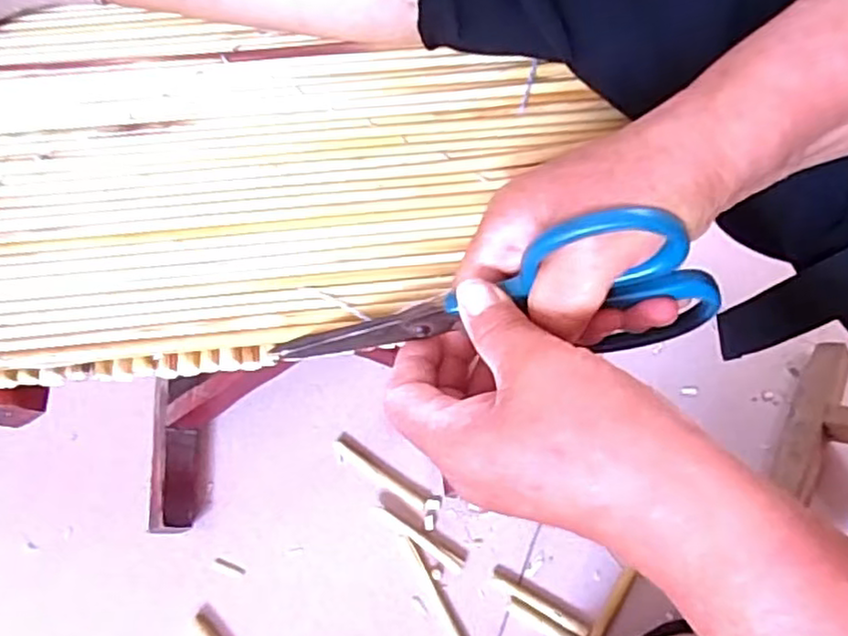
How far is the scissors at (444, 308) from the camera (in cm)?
28.5
